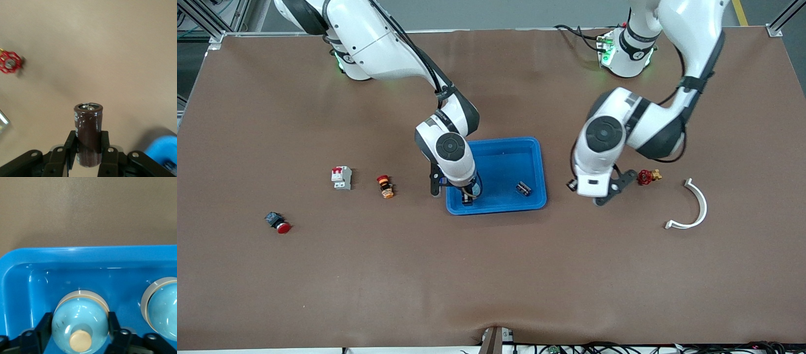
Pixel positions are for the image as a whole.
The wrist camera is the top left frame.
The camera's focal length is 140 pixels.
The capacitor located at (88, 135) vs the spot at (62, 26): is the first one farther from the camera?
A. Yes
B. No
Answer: B
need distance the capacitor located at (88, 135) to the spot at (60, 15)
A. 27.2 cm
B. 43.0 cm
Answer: A
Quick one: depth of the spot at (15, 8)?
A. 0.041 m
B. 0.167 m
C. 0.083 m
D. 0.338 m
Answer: D
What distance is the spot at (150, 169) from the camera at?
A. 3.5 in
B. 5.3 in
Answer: A
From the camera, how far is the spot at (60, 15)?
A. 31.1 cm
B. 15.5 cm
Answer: A
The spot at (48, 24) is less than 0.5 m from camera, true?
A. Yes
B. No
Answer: A
